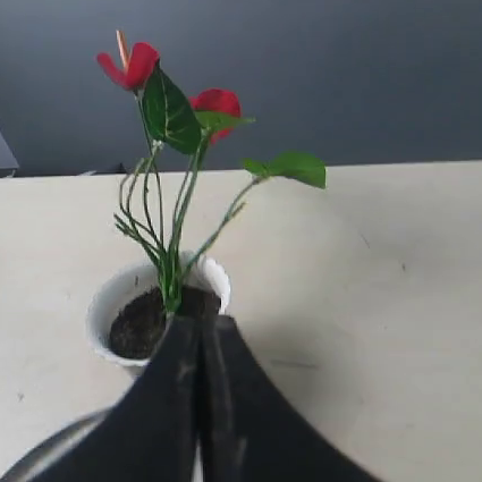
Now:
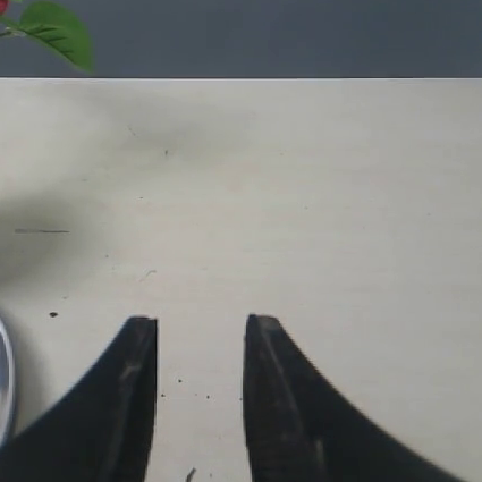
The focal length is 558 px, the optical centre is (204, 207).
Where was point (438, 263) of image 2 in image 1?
out of view
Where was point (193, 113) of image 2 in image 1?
[425, 212]
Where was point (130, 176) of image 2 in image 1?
[370, 298]
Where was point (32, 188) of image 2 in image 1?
[278, 310]
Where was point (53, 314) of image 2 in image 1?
hidden
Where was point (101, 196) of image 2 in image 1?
[344, 324]
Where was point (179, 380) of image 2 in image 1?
out of view
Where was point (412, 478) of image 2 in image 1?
on the gripper
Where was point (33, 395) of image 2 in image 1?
out of view
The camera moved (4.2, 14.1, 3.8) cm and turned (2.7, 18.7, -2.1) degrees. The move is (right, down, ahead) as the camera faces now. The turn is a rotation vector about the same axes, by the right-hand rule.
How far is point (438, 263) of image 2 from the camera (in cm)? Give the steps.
In image 1: out of view, so can't triangulate
Estimated depth ≈ 40.3 cm
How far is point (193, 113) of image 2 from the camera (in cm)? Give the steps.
In image 1: (425, 212)
Lens distortion: small
With the camera's turn undone = (425, 212) rotated by (-2.7, -18.7, 2.1) degrees = (232, 242)
Shift in y = 242 − 113 = 129 px
Pixels from centre = 242 − 207 = 35 px
Depth = (focal length × move down − pixels from centre × move ahead) / shift = (558 × 14.1 − 35 × 3.8) / 129 = (7867.8 − 133) / 129 = 7734.8 / 129 = 60.0 cm
